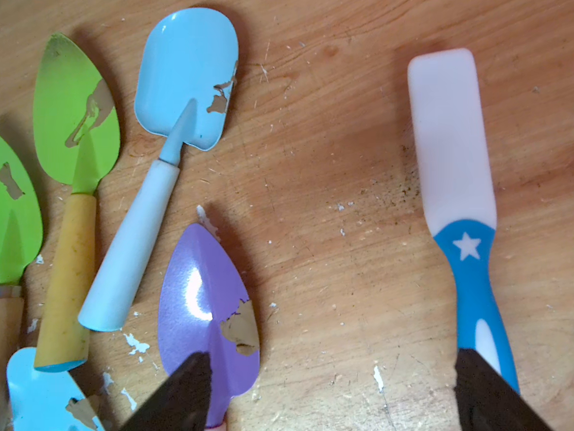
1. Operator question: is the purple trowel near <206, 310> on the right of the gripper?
no
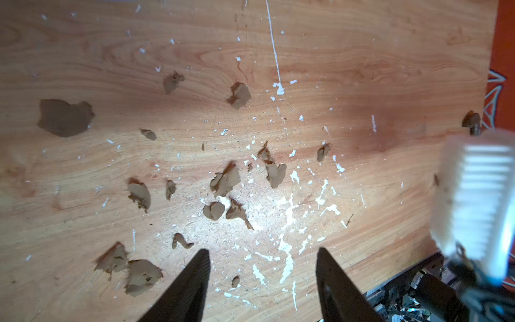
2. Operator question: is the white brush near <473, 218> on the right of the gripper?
yes
